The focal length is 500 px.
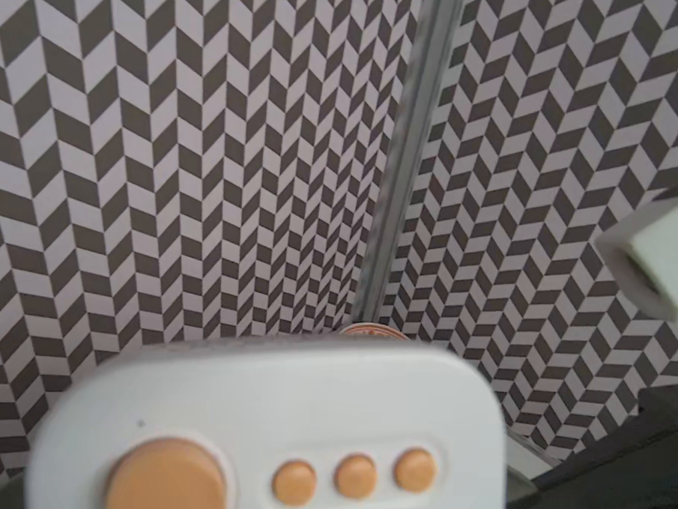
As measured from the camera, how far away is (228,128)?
1.402 ft

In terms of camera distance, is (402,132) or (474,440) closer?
(474,440)

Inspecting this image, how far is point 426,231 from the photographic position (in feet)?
2.307

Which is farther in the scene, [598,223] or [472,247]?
[472,247]

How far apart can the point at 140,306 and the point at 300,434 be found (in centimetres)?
41.1

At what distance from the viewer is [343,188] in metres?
0.614

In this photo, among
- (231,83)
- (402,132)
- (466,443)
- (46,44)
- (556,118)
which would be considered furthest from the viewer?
(402,132)

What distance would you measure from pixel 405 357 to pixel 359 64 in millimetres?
503

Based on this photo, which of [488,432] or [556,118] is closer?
[488,432]

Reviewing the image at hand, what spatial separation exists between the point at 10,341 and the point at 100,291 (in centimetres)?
7.8

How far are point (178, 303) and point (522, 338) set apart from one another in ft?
1.411

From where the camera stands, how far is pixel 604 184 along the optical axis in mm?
578

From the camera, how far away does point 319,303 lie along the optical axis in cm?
69.3

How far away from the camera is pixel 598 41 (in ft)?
1.802

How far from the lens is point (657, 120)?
21.21 inches

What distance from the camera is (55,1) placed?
280 millimetres

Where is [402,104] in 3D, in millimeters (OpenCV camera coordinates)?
(65, -157, 630)

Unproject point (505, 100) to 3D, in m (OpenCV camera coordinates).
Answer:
(0.168, -0.149, 0.611)

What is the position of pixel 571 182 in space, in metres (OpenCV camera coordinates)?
(0.230, -0.065, 0.594)

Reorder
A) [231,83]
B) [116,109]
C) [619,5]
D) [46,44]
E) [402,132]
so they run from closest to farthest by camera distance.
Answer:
1. [46,44]
2. [116,109]
3. [231,83]
4. [619,5]
5. [402,132]

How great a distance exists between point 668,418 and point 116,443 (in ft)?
0.648

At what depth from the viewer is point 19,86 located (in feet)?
0.918

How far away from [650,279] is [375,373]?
5.96 inches
